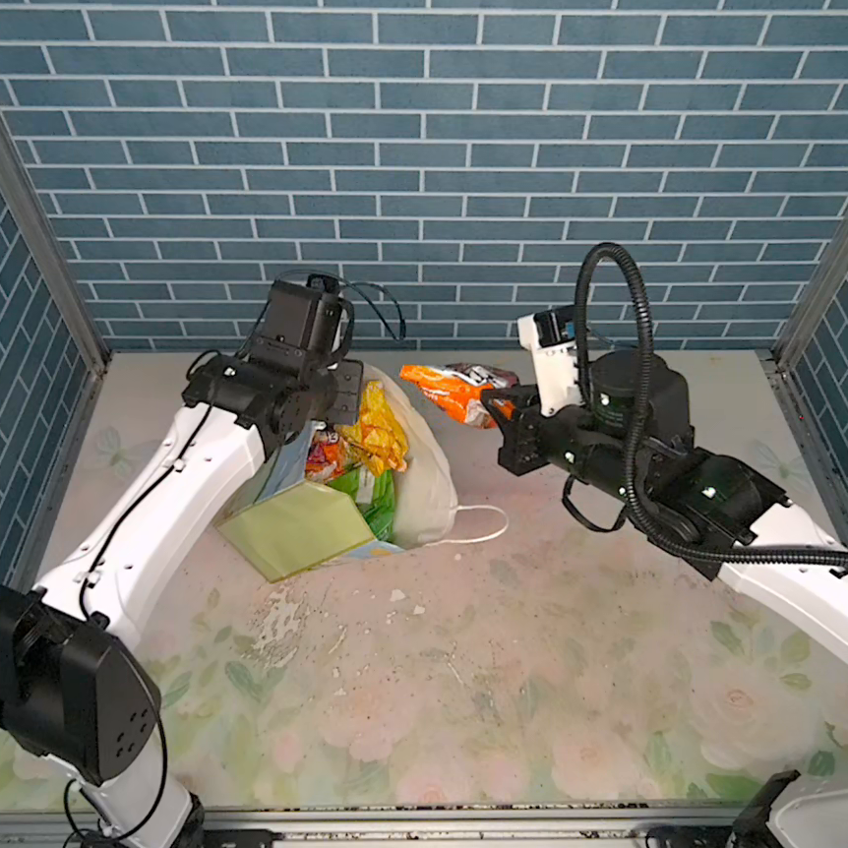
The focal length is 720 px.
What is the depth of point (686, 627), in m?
0.934
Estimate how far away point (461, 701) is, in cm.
87.2
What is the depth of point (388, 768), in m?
0.820
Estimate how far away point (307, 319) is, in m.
0.619
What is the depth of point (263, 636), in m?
0.922
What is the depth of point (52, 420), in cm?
115.8
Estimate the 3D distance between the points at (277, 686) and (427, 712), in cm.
18.4
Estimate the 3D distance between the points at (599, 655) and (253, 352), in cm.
58.4
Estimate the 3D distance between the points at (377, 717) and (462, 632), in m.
0.151
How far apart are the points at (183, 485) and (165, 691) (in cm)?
48.3
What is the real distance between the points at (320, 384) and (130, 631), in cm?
29.3
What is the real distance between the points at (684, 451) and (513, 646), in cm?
46.0
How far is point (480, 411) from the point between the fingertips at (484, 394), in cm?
1.8
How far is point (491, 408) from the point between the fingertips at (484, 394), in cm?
1.9
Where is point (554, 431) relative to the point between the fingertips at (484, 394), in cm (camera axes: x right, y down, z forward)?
5.2, 3.5, -9.9
